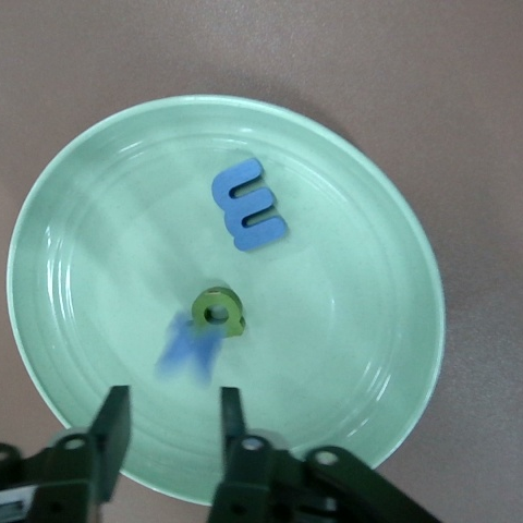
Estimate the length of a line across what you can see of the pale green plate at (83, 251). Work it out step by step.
Physical span ≈ 19.6 cm
Opposite edges: (16, 340), (429, 246)
Span in the image = √((429 − 16)² + (340 − 246)²) = 424 px
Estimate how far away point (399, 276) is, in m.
0.18
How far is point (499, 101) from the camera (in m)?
0.16
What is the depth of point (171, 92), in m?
0.19
